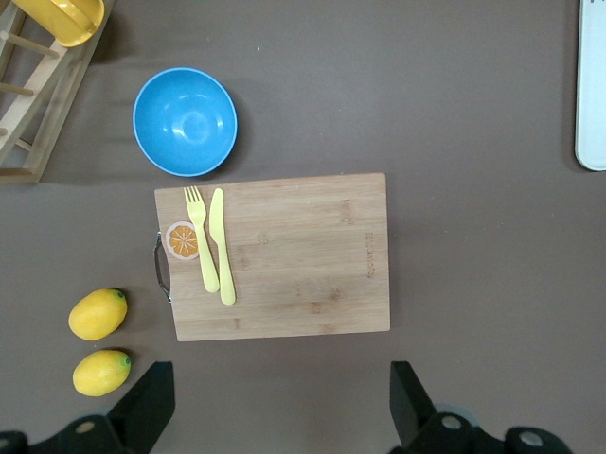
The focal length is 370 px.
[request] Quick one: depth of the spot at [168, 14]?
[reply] about 19.2 in
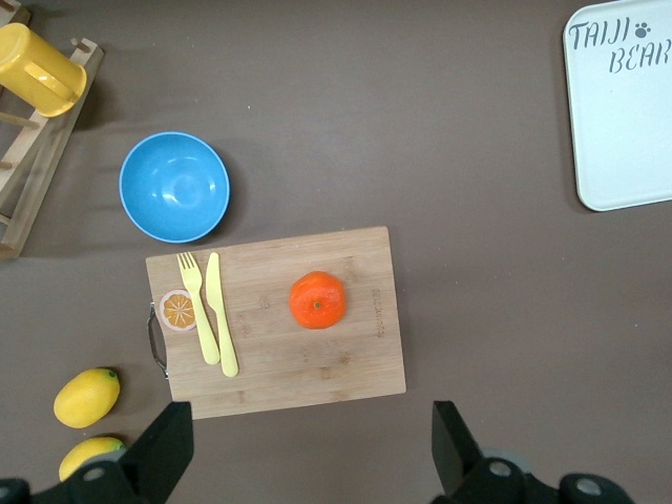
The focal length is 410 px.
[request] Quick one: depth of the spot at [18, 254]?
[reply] about 21.5 in
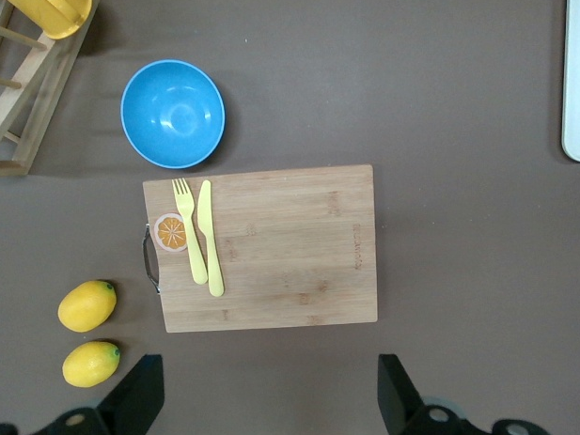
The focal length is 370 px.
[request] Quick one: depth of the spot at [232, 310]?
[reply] about 21.8 in
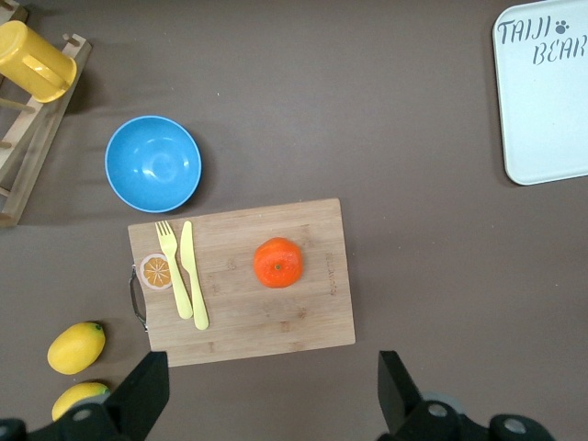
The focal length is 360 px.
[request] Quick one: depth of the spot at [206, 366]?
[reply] about 23.0 in
